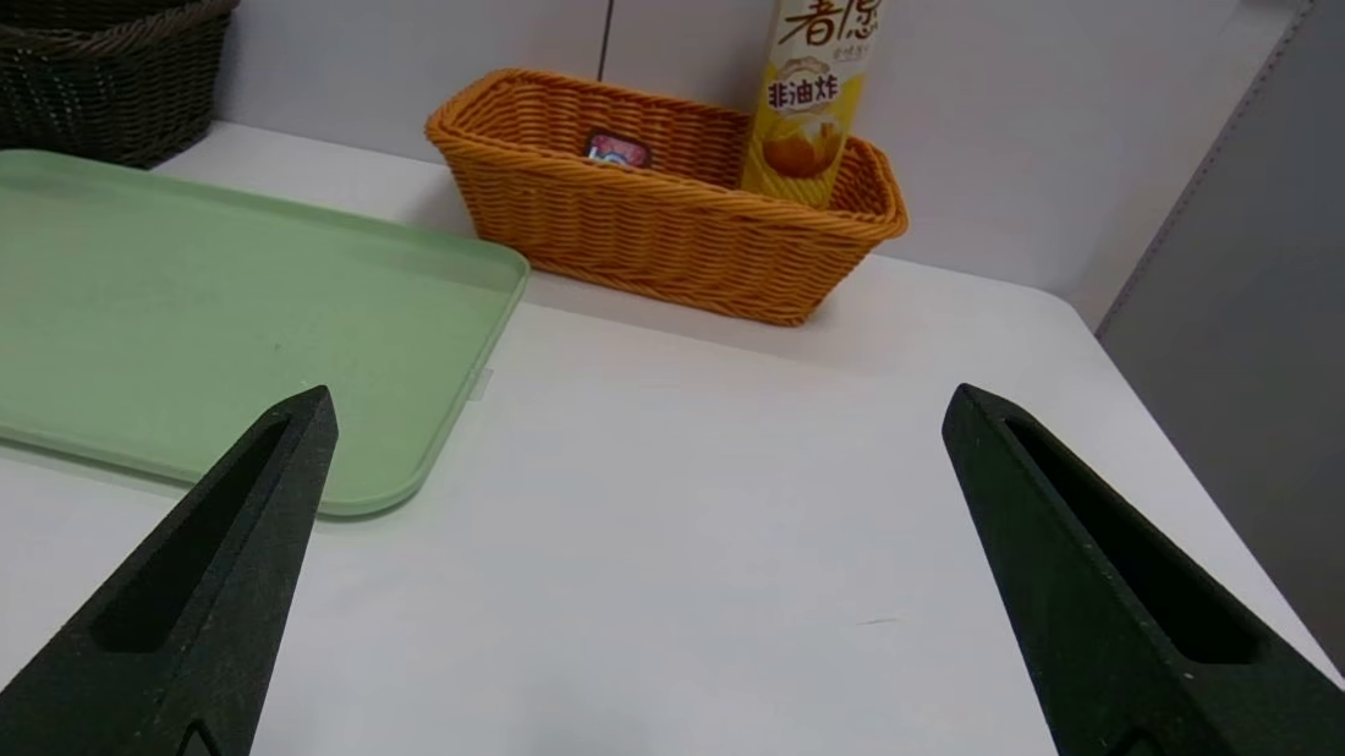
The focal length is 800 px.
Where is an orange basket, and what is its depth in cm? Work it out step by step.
Location: (657, 230)
Endpoints: (437, 146), (876, 245)
Span in pixels = √((876 − 437)² + (245 − 146)²) = 450 px
True span ≈ 25.9 cm
Depth = focal length × true span ÷ span in pixels = 800 × 25.9 ÷ 450 = 46.0 cm
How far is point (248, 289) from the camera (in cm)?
45.9
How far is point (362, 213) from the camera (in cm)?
57.2
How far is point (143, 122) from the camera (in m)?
0.55
